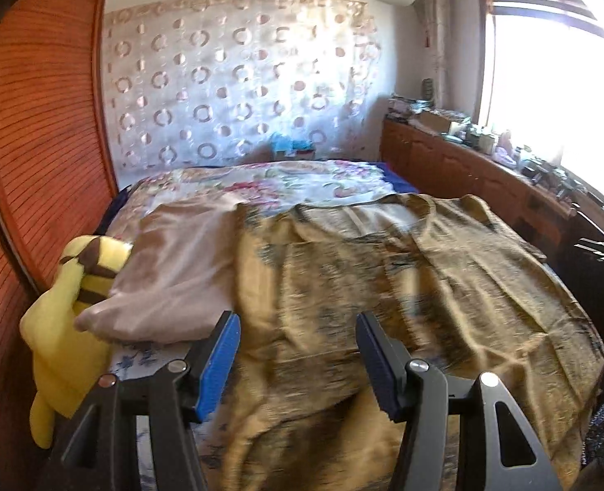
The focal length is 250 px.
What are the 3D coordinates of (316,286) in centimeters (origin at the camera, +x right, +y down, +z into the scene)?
(1.5, 4.3, 26.1)

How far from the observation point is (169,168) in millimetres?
1796

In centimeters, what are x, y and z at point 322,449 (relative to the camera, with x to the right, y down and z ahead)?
(1.4, 12.8, 12.0)

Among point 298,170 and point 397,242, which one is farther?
point 298,170

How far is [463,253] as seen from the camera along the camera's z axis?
318mm

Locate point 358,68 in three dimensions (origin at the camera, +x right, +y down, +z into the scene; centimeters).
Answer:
(47.6, -147.7, 168.9)

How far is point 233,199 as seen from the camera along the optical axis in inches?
13.61

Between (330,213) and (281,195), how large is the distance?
0.73 m

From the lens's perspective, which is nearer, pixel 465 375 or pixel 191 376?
pixel 191 376

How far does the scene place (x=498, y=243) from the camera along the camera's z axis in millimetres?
347

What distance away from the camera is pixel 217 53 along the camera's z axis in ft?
4.55

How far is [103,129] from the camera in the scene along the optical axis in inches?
30.45

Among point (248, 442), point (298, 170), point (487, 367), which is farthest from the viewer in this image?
point (298, 170)

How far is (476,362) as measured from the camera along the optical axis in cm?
17.4

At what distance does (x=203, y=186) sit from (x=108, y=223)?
1.613 ft

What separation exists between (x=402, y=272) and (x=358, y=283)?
2.17 inches

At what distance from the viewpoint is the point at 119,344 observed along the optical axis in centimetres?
18.9

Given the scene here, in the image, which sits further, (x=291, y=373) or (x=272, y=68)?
(x=272, y=68)

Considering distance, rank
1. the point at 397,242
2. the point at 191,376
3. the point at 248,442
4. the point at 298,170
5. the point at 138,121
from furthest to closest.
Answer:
the point at 138,121, the point at 298,170, the point at 397,242, the point at 248,442, the point at 191,376

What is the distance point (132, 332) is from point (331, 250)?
0.24 meters

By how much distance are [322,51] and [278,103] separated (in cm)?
57.3

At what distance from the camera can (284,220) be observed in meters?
0.36

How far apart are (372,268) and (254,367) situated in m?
0.17
